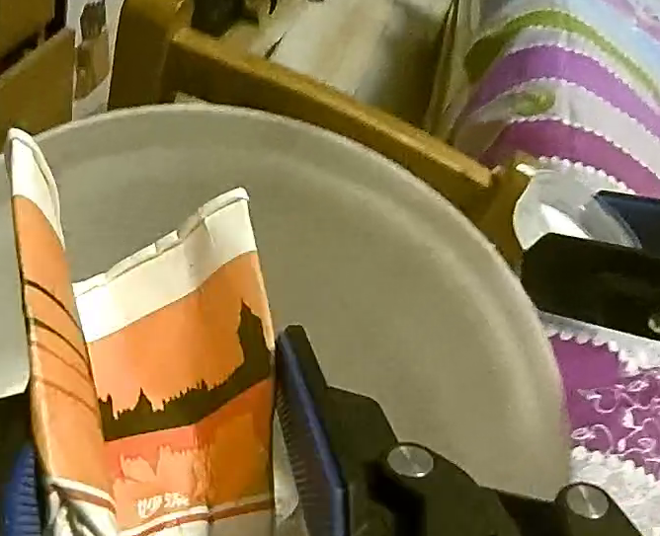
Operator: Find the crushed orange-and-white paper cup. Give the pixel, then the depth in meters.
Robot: [163, 402], 0.11 m
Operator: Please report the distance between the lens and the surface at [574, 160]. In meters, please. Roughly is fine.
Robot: 0.36 m.
